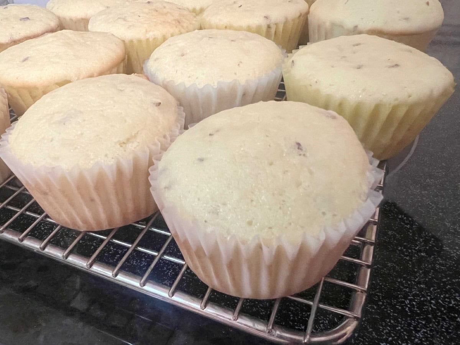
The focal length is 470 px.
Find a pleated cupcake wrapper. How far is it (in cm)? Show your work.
Position in the image: (261, 253)
Edge pixels: (182, 253), (347, 245)
Size in the image = √((347 - 182)² + (253 - 245)²) = 165 px
True size ≈ 5.3 cm
Depth = focal length · true size / size in the image = 470 · 5.3 / 165 = 15.1 cm
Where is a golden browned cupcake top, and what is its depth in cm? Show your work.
Position in the image: (93, 122)
Edge pixels: (9, 143), (176, 101)
Size in the image = √((176 - 9)² + (143 - 101)²) = 172 px
True size ≈ 6.6 cm
Depth = focal length · true size / size in the image = 470 · 6.6 / 172 = 18.0 cm
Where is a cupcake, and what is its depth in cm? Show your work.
Position in the image: (266, 196)
Edge pixels: (165, 218), (380, 170)
Size in the image = √((380 - 165)² + (218 - 170)²) = 220 px
True size ≈ 7.0 cm
Depth = focal length · true size / size in the image = 470 · 7.0 / 220 = 15.0 cm
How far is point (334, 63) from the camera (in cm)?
20.4
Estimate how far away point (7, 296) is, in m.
0.18
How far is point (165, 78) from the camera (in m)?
0.22
